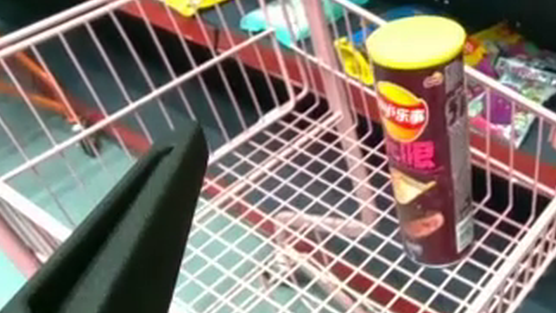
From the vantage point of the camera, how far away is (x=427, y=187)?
423 mm

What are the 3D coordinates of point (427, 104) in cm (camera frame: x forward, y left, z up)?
(37.9, -10.3, 3.5)

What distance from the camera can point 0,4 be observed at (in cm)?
221.1

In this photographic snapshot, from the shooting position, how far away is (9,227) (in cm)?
50.4

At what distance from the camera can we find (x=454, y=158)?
0.408 meters

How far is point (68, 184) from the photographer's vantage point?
161.6cm

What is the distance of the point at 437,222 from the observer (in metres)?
0.441

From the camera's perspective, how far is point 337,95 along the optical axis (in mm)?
678

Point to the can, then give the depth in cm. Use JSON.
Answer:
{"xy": [422, 137], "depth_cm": 39.6}

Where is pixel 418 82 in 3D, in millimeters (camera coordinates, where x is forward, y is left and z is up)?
(370, -95, 49)

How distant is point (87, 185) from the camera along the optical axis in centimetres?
158.9
